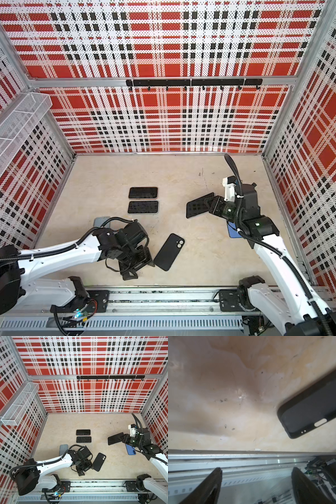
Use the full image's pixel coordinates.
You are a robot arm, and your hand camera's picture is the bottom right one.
(1) Point [274, 407] and point [213, 386]: which is further from the camera?
Solution: point [274, 407]
(2) Is point [309, 401] at a shallower depth than point [221, 392]?
Solution: no
(3) Find which of point [305, 478] and point [281, 425] lies farther from the camera.
Solution: point [281, 425]
(4) Depth estimate for the case at pixel [331, 397], please. Use millimetres. Number only.
Solution: 114
(5) How far away from the viewer does point [289, 380] sit (millimetres)? Number only.
Solution: 89
(6) Q: distance between the case at pixel [331, 397] and point [289, 380] (millimetres)? Number only.
Solution: 69
